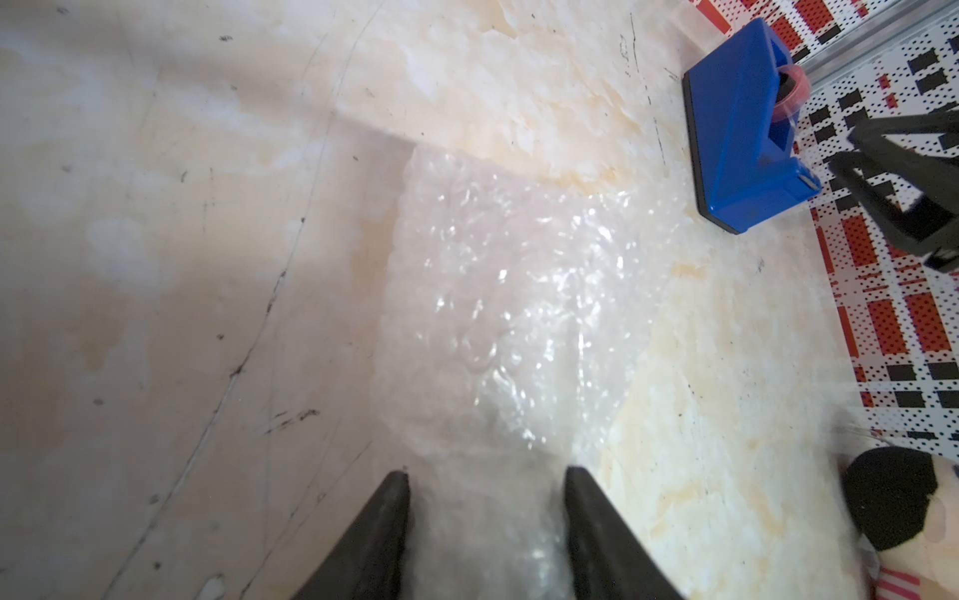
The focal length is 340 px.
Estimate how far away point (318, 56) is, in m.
0.142
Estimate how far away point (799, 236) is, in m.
0.419
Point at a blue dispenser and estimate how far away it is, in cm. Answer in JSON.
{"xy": [750, 178], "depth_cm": 26.2}
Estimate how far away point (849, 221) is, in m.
0.487
